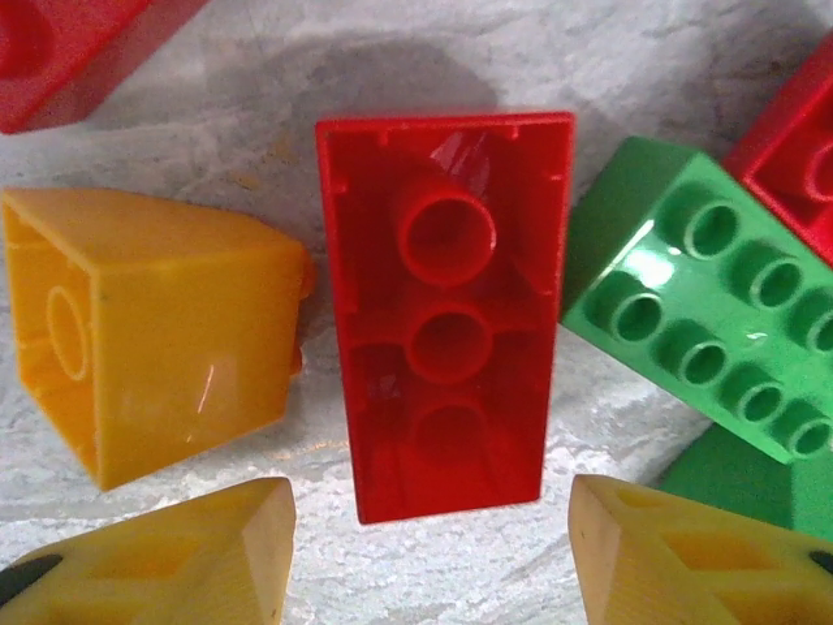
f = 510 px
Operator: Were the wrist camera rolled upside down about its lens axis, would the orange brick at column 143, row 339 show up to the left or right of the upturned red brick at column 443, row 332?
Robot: right
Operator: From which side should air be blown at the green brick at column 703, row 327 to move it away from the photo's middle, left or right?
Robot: left
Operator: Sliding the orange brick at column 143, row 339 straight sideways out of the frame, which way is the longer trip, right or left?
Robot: right
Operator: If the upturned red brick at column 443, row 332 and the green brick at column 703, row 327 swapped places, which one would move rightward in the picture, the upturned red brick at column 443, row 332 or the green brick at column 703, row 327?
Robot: the upturned red brick
